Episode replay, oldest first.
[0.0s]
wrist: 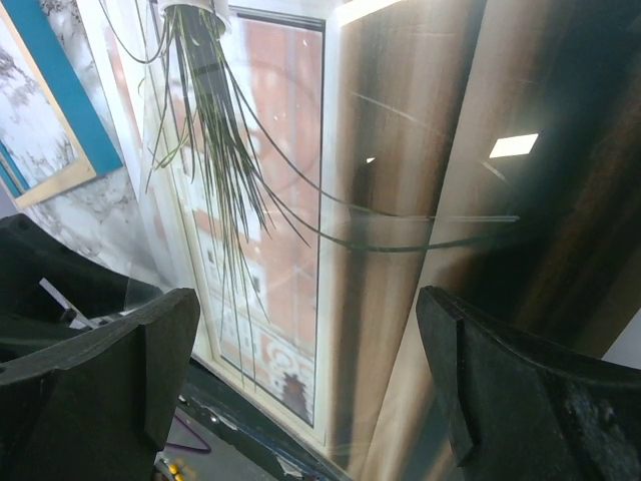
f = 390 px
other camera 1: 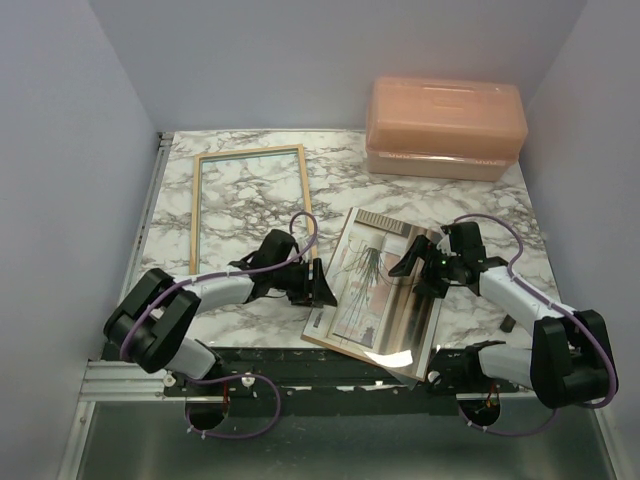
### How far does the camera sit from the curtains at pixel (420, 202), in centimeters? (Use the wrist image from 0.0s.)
13.9 centimeters

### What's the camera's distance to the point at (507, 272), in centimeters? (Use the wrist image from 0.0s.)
13.2 centimeters

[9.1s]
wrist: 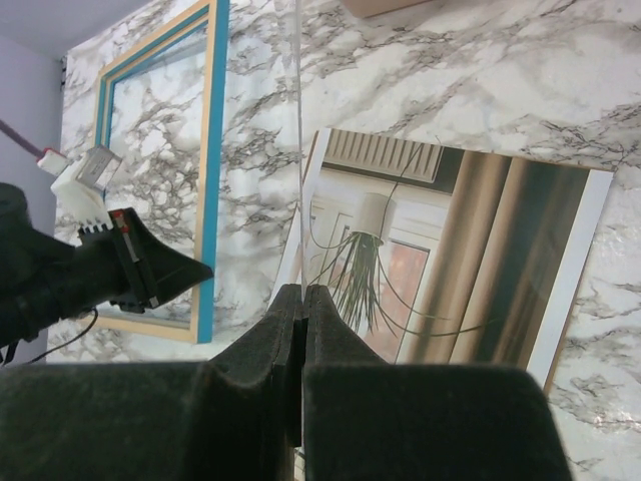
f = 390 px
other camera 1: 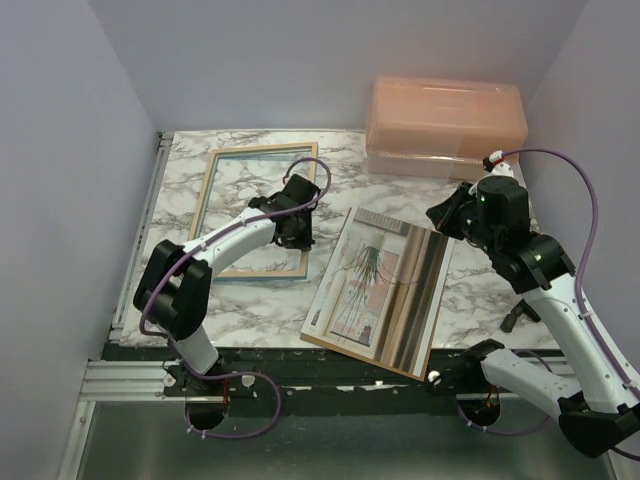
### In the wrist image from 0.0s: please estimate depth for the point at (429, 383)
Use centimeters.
18.4 centimeters

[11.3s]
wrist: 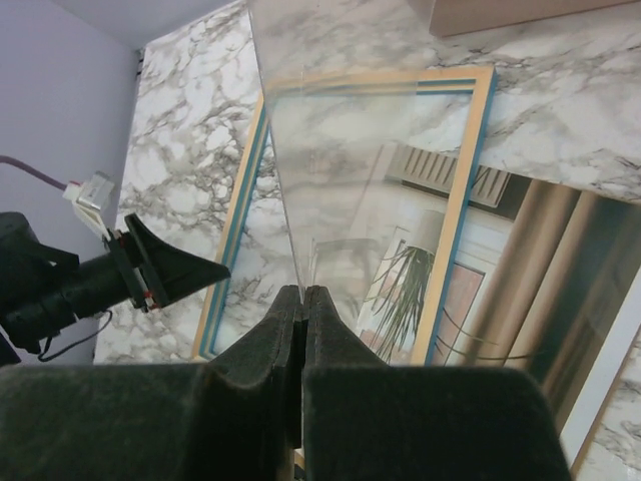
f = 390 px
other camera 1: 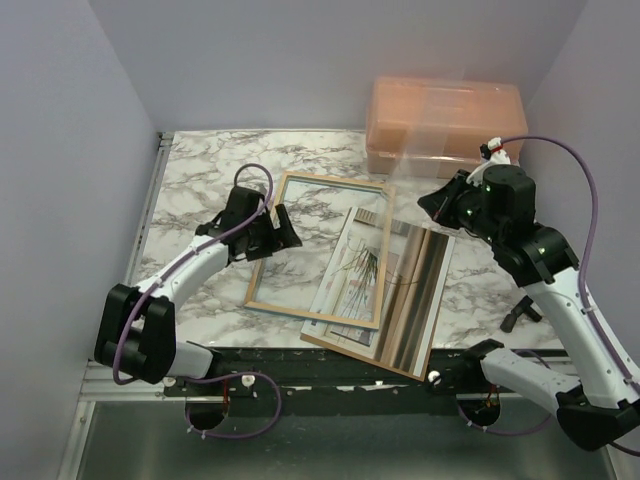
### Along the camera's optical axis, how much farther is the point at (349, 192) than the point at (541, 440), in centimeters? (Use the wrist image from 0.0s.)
9.1 centimeters

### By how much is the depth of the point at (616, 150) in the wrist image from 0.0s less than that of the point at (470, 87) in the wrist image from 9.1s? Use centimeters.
30.5 centimeters

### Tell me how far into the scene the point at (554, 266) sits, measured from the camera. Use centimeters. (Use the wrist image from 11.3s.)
37.1 centimeters

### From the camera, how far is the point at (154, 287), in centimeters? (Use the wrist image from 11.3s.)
39.4 centimeters

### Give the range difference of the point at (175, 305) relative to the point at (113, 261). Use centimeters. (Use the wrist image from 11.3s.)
25.6 centimeters

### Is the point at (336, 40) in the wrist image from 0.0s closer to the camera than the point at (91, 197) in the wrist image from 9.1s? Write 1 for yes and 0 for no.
1

